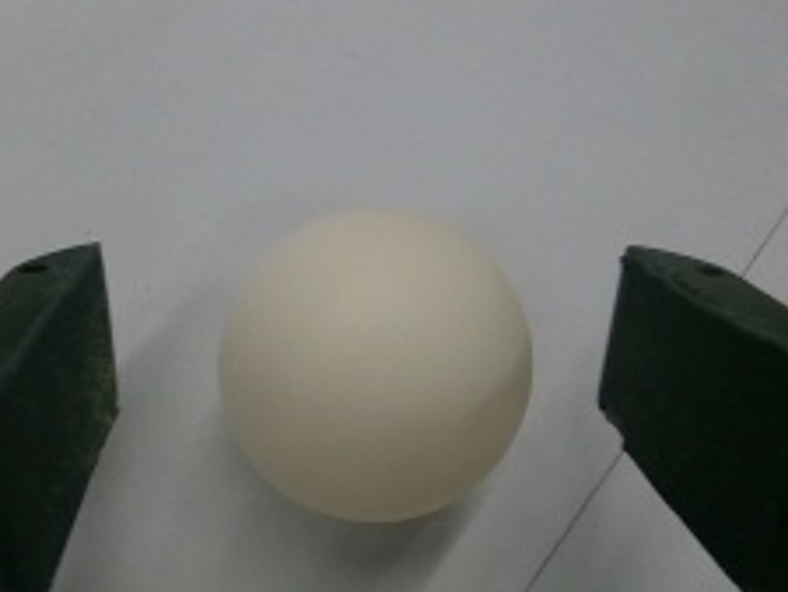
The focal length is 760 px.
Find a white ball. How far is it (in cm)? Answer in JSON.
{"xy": [376, 366], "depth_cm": 8.2}
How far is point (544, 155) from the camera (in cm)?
13.9
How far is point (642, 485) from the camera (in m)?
0.119
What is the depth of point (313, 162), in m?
0.132
